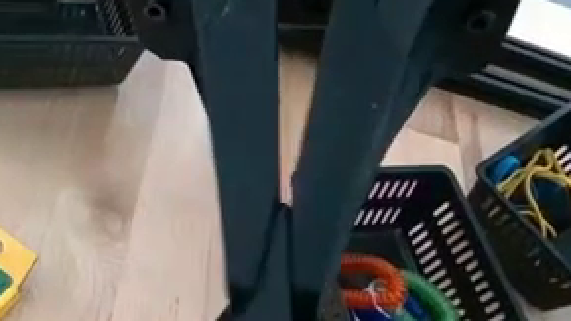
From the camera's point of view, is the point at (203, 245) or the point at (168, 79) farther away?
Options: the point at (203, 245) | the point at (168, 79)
the point at (168, 79)
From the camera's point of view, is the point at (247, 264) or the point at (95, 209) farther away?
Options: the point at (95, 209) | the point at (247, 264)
the point at (95, 209)
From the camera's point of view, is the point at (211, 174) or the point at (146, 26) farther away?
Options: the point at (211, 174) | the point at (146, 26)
the point at (211, 174)
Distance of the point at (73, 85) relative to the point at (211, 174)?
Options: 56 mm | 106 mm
106 mm
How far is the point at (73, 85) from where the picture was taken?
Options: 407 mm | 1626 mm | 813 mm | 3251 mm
407 mm
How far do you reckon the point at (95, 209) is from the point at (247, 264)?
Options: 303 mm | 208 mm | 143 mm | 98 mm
303 mm
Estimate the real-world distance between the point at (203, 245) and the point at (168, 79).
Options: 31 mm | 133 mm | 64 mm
133 mm
